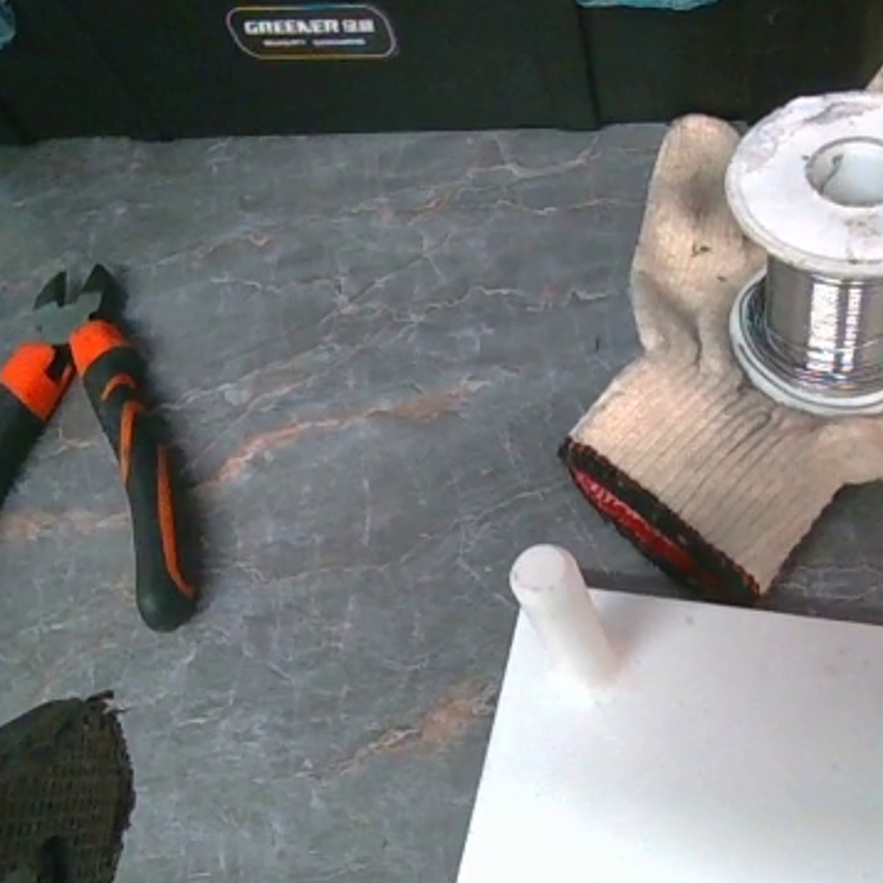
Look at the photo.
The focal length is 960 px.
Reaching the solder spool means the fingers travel 7.7 cm right, 1.5 cm up and 16.5 cm forward.
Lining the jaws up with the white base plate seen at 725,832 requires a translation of 4.1 cm right and 10.4 cm down.
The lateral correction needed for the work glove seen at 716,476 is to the right.
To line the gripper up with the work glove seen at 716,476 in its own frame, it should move 4.6 cm right and 5.8 cm down.
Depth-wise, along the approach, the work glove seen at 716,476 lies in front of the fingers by 15.0 cm.
